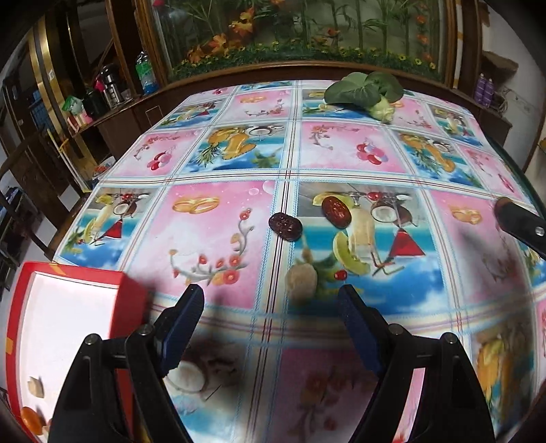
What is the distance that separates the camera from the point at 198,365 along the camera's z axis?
10.9 cm

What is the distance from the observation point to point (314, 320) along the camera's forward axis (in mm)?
122

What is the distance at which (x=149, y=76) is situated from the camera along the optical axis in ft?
2.858

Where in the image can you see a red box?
(72, 300)

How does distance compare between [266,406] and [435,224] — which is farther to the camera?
[435,224]

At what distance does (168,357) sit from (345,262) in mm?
126

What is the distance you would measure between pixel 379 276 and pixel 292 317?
0.068 m

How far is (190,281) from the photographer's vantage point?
149mm

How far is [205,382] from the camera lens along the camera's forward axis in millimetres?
101

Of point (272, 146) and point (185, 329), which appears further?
point (272, 146)

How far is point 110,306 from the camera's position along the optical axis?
0.403ft

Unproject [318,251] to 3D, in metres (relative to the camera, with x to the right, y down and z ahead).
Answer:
(0.035, 0.016, 0.152)

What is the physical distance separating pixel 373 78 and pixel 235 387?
0.432 m

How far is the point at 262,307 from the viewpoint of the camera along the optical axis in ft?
0.432

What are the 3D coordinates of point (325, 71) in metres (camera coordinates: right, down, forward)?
(0.287, -0.834, 0.845)

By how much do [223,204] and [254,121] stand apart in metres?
0.189

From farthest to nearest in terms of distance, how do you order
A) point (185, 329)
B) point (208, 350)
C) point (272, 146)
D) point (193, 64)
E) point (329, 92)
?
point (193, 64) > point (329, 92) > point (272, 146) > point (208, 350) > point (185, 329)

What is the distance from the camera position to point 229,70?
886 mm

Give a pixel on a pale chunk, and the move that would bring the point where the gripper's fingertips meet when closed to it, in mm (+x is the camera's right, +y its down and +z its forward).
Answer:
(302,281), offset (20, -3, -5)
